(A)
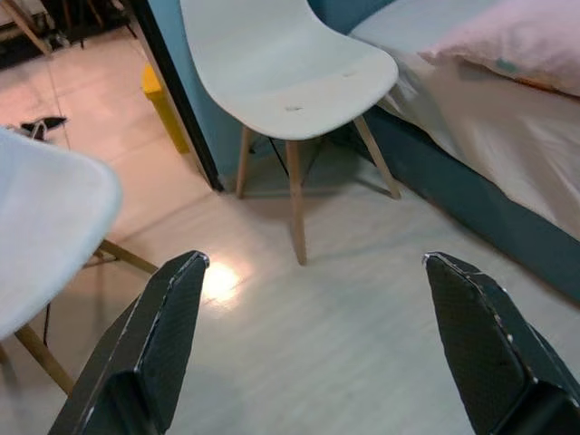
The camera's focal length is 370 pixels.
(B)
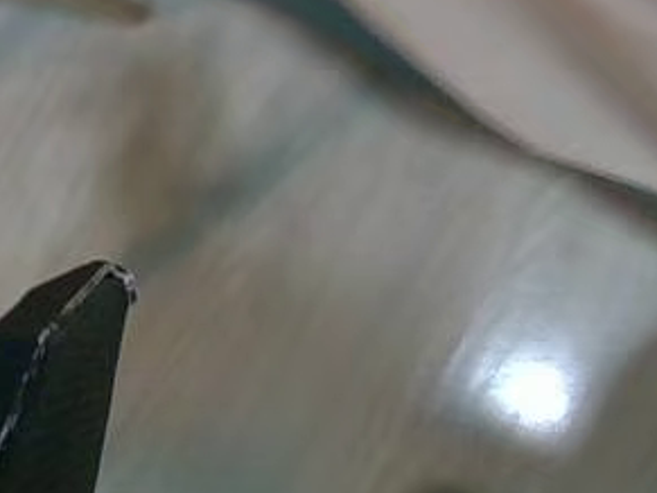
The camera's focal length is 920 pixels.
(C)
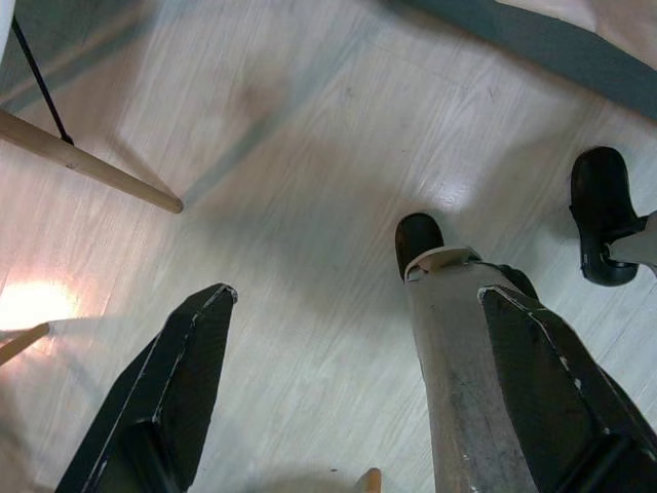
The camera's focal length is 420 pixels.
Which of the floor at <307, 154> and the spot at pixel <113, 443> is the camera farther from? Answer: the floor at <307, 154>
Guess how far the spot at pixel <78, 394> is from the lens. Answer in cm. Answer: 68.7 centimeters
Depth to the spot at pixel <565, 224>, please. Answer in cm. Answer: 57.7 centimeters
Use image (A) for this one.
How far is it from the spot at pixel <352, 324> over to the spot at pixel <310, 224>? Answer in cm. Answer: 31.7 centimeters
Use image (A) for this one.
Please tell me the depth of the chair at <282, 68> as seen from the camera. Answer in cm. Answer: 89.2 centimeters
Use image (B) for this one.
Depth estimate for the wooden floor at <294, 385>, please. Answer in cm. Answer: 64.9 centimeters
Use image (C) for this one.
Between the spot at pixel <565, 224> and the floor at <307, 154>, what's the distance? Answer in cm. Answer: 37.2 centimeters
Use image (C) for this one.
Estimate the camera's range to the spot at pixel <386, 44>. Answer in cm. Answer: 55.1 centimeters
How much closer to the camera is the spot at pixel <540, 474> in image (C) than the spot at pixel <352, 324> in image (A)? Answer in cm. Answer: 76.7 centimeters
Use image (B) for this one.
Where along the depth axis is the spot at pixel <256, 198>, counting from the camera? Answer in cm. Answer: 64.7 centimeters
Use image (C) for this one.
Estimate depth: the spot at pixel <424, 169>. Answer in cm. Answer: 58.1 centimeters
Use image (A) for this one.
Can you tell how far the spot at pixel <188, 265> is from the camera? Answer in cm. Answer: 9.6 centimeters
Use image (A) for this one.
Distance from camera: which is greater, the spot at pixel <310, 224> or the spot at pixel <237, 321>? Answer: the spot at pixel <310, 224>
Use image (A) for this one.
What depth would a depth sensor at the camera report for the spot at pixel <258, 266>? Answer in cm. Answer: 98.5 centimeters
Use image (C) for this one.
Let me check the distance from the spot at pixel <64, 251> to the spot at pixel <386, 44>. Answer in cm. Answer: 56.6 centimeters
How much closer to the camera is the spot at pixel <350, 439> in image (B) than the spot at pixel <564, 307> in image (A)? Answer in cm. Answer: 15.1 centimeters
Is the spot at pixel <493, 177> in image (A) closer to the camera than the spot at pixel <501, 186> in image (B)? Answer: nope
